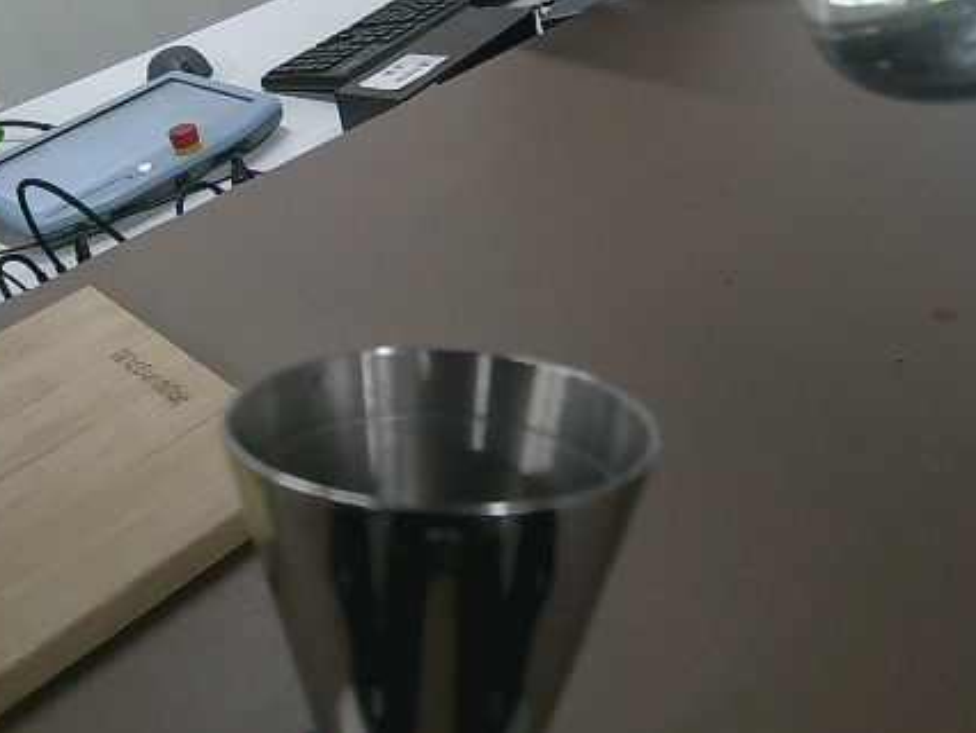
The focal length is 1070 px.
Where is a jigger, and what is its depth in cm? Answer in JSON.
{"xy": [413, 621], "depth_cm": 10.2}
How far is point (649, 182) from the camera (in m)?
0.643
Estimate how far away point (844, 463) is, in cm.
41.7
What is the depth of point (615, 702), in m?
0.348
